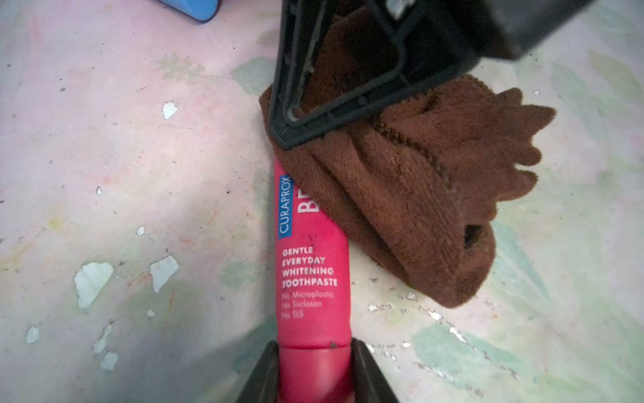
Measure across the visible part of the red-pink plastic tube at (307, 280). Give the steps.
Physical size ≈ 3.0 cm
Opposite edges: (276, 281), (349, 280)
Apparent size = √((349 − 276)² + (281 − 280)²) = 73 px
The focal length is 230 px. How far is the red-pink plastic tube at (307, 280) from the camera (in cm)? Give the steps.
Depth = focal length × physical size / apparent size = 230 × 3.0 / 73 = 9.5 cm
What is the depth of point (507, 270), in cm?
11.2
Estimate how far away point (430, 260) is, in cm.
8.1
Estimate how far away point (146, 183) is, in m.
0.124
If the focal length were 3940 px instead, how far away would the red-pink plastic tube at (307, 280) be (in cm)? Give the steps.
Depth = focal length × physical size / apparent size = 3940 × 3.0 / 73 = 161.9 cm
